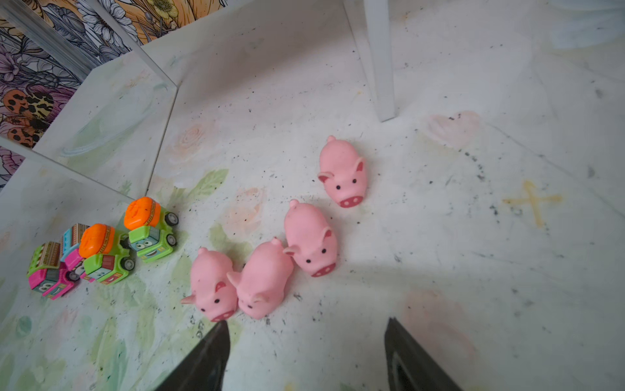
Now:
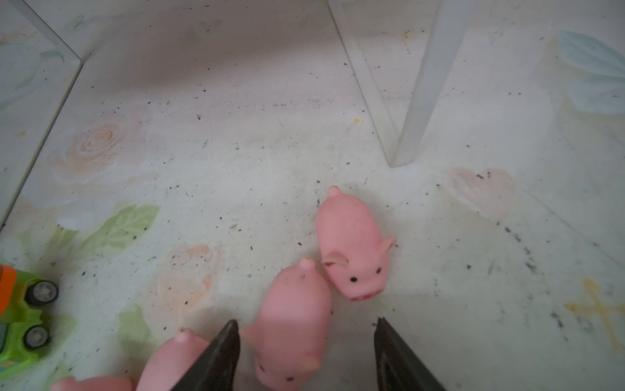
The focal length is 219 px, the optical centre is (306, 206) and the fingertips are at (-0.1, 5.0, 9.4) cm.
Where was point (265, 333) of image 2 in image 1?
[287, 230]
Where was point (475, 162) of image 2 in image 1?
[449, 108]
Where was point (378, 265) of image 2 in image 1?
[354, 177]
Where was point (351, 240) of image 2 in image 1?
[337, 164]
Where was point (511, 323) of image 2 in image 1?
[456, 214]
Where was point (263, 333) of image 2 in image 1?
[286, 230]
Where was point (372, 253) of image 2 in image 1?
[350, 169]
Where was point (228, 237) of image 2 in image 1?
[269, 182]
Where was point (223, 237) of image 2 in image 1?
[266, 182]
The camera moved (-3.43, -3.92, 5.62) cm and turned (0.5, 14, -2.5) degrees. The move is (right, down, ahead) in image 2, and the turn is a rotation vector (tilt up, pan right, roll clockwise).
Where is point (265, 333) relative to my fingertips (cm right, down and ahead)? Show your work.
In image 1: (287, 230)
Lens distortion: small
Without the rotation = (287, 230) rotated by (-0.5, -14, 2.5) degrees = (230, 231)
Parallax in y = 231 - 333 = -102 px
Pixels from centre = 231 - 206 = 25 px
Depth = (focal length × move down - pixels from centre × move ahead) / parallax = (219 × (-3.92) - 25 × 5.62) / (-102) = (-858.48 - 140.5) / (-102) = -998.98 / (-102) = 9.8 cm
Right of the camera ≈ -1.8 cm
Down from the camera ≈ 5.3 cm
Offset = (right, down, depth) - fingertips = (-1.8, 5.3, 9.8) - (-0.1, 5.0, 9.4) = (-1.7, 0.3, 0.4) cm
If I closed now, would that point be between the fingertips? yes
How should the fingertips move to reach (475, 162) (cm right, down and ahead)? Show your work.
In image 1: (449, 108)
Lens distortion: small
Without the rotation = (449, 108) rotated by (-0.5, -14, 2.5) degrees = (385, 126)
Parallax in x = 385 - 475 = -90 px
Pixels from centre = 385 - 306 = 79 px
Depth = (focal length × move right - pixels from centre × move ahead) / parallax = (219 × (-3.43) - 79 × 5.62) / (-90) = (-751.17 - 443.98) / (-90) = -1195.15 / (-90) = 13.3 cm
Right of the camera ≈ 10.3 cm
Down from the camera ≈ -2.5 cm
Offset = (right, down, depth) - fingertips = (10.3, -2.5, 13.3) - (-0.1, 5.0, 9.4) = (10.4, -7.5, 3.9) cm
If I closed now, would that point be between the fingertips? no
